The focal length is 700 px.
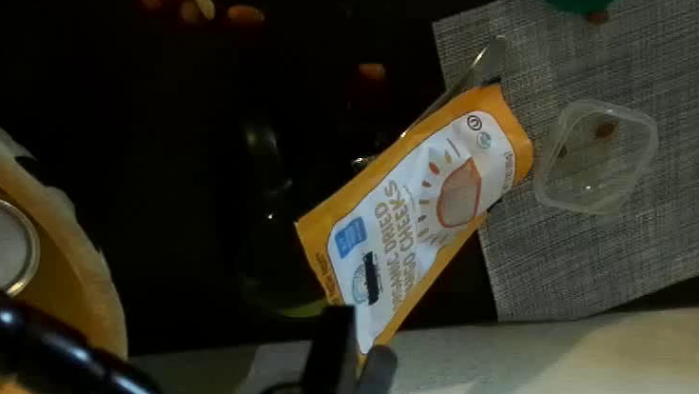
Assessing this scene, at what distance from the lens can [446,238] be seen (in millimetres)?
488

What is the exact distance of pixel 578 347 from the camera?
0.635 m

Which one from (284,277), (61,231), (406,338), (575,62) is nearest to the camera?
(61,231)

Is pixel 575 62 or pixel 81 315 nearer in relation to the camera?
pixel 81 315

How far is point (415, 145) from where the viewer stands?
0.426 metres

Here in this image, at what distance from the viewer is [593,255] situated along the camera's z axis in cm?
62.0

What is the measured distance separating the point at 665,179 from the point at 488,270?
17.3 centimetres

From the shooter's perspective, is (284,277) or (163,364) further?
(163,364)

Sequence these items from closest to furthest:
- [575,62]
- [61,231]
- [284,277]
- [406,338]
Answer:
[61,231] < [284,277] < [575,62] < [406,338]

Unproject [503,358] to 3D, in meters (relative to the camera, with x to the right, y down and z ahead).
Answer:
(0.142, 0.148, 0.622)

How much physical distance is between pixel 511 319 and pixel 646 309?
6.10 inches

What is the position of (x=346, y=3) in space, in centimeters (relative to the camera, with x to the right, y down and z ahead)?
(-0.1, -12.5, 46.7)

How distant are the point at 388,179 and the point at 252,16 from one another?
14.2 centimetres

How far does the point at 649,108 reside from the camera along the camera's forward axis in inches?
21.65

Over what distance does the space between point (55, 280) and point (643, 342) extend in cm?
52.1

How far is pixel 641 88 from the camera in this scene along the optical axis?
21.25 inches

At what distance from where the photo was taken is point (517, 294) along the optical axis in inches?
24.65

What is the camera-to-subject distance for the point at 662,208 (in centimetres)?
60.6

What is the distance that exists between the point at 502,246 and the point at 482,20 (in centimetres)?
19.9

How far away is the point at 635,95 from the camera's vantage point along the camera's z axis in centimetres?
54.3

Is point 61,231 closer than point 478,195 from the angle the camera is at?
Yes

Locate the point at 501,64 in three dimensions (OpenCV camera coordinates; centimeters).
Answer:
(11.1, -9.6, 50.8)

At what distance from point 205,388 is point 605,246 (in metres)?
0.369
